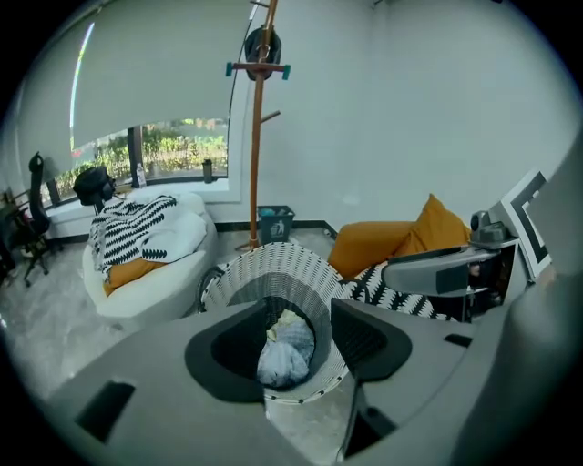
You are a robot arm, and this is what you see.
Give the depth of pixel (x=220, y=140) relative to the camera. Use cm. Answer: 97.4 centimeters.
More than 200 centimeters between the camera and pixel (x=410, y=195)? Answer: no
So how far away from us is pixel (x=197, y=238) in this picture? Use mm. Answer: Roughly 626 millimeters from the viewpoint.
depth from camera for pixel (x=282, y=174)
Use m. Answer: Close to 1.077 meters.
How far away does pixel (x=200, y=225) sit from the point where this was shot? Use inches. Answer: About 26.7 inches.
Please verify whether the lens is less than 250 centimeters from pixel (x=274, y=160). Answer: yes
